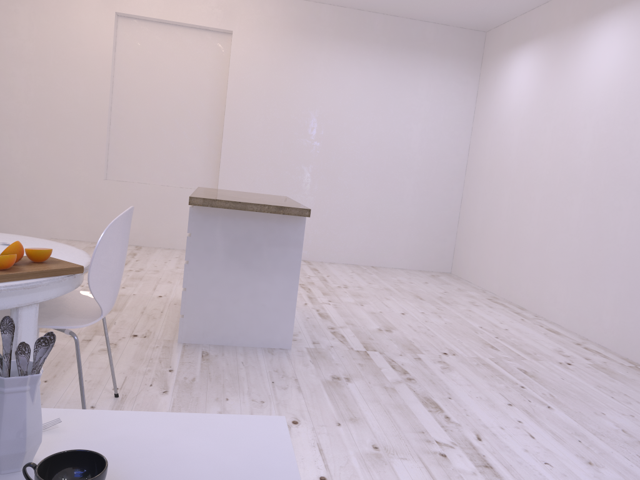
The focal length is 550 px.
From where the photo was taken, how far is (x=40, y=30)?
577 cm

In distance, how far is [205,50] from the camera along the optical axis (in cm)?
620

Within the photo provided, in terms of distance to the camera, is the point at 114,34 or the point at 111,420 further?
the point at 114,34

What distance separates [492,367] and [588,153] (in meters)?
2.22

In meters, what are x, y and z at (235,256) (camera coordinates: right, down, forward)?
(-0.48, 0.09, 3.13)

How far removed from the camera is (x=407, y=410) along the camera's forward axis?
102 inches

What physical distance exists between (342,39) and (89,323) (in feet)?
17.1

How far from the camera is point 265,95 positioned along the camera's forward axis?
246 inches

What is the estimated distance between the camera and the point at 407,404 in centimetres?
265

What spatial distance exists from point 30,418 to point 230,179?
5718mm

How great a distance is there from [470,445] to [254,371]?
1118 millimetres

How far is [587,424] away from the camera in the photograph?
2663 millimetres

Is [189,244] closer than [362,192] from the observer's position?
Yes

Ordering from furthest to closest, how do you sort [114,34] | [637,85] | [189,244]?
[114,34] > [637,85] > [189,244]

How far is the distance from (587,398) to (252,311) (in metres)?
1.91

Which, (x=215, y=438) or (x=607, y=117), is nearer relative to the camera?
(x=215, y=438)

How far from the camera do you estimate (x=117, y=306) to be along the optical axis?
3.73m

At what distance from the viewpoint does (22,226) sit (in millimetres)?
5996

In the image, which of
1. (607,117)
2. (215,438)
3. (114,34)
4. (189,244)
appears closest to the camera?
(215,438)

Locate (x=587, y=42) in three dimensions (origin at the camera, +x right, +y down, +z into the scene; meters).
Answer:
(2.27, -1.68, 4.70)

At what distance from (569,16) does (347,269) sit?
3310 mm

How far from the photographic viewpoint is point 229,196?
10.9ft

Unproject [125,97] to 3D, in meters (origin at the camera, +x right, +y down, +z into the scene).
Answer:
(-2.15, -1.57, 6.13)
